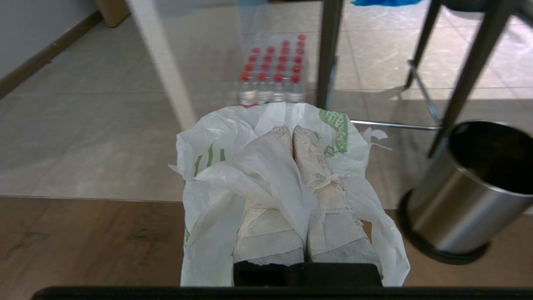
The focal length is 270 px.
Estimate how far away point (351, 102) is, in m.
1.139
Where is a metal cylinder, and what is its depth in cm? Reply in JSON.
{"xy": [472, 194], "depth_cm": 51.1}
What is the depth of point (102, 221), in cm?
83.9
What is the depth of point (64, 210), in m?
0.880
